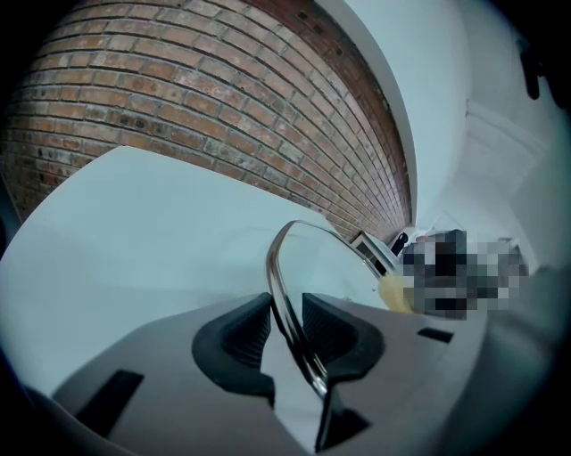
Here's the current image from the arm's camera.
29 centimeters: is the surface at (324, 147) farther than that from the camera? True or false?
True.
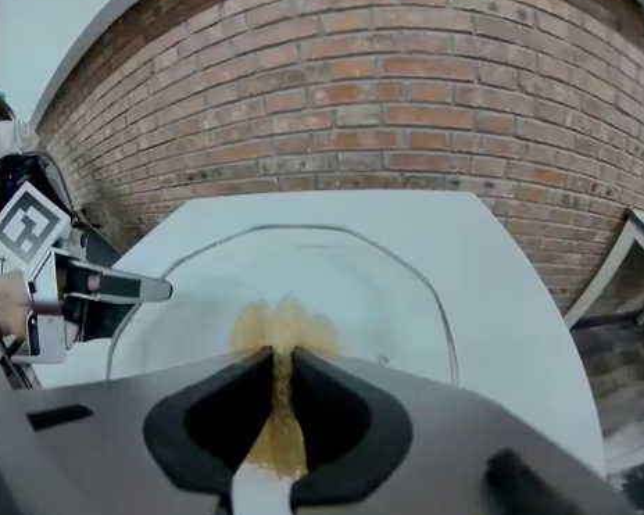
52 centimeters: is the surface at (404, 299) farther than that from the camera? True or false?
False.
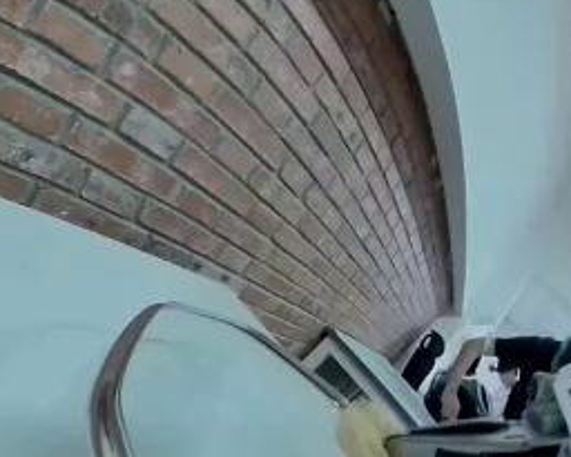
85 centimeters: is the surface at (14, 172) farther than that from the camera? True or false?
False.
